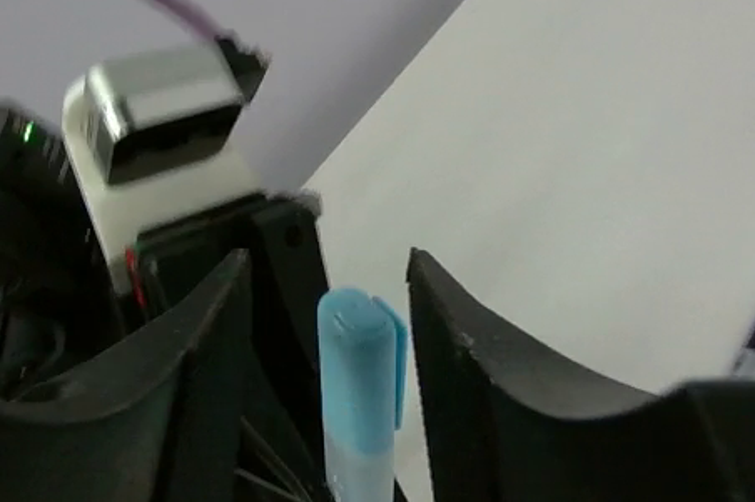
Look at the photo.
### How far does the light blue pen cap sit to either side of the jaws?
It comes to 0.8 centimetres to the right.

